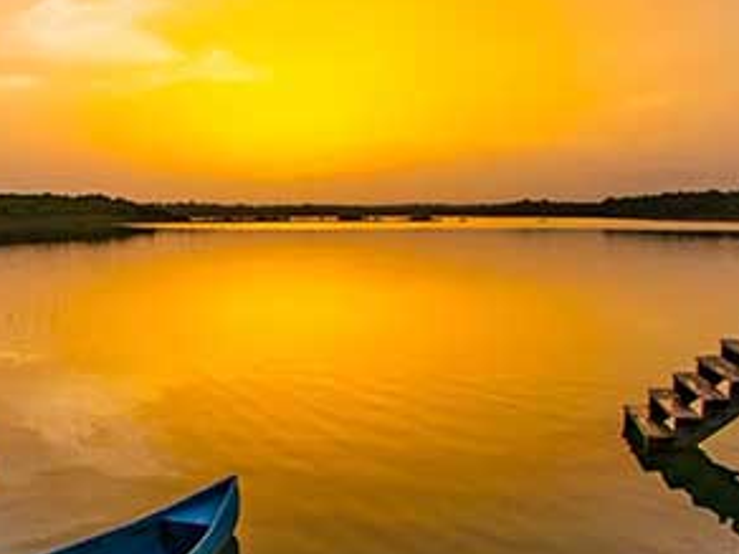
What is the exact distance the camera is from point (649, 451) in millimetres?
19277

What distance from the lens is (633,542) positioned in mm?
14982

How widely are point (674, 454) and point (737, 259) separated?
52484 millimetres

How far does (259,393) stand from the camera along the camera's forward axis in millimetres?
24185

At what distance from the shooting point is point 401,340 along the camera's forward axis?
32.1 meters

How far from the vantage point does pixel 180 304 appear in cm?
4091

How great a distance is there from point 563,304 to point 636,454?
22658 millimetres

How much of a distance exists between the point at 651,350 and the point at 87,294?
21871 mm

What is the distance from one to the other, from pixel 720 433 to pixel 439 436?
199 inches

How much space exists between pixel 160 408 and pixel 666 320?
67.6 feet

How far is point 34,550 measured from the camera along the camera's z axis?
44.6 ft

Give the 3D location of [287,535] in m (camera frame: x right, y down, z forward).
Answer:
(-1.13, 3.27, 14.45)

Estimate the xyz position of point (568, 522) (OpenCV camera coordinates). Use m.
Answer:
(2.48, 3.20, 15.58)

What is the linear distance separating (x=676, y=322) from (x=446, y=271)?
21.6m

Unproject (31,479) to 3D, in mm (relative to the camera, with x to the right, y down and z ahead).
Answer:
(-5245, 3126, 16783)

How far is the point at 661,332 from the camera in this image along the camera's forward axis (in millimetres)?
34927

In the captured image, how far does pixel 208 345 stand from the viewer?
102ft

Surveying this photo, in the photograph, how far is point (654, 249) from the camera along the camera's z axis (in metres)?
82.0
